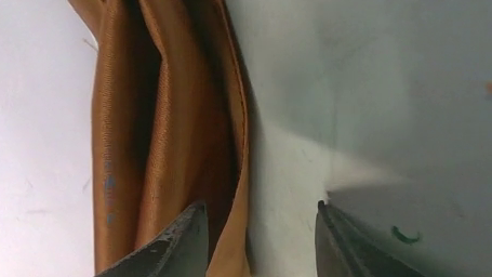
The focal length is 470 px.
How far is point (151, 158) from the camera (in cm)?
16.3
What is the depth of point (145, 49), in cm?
16.7
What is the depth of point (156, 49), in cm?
16.9
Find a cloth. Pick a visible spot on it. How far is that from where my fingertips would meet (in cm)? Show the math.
Where the fingertips would meet: pixel (261, 211), depth ≈ 14.9 cm
Cloth: pixel (169, 104), depth ≈ 15.6 cm
Ahead = object depth - fingertip depth = 15.6 - 14.9 = 0.7 cm
Right of the fingertips ≈ -3.1 cm
Down from the fingertips ≈ -3.5 cm
Straight-line distance = √(ahead² + right² + down²) = √(0.7² + (-3.1)² + (-3.5)²) = 4.7 cm
